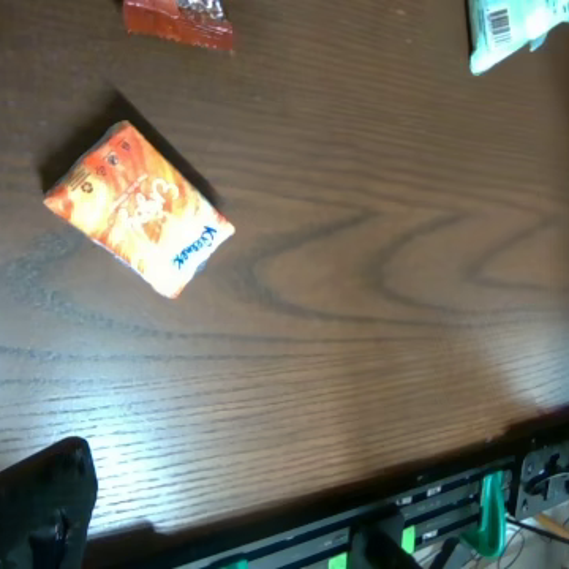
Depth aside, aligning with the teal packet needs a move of 126 millimetres right and 81 millimetres up.
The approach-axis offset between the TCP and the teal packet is 345 millimetres.
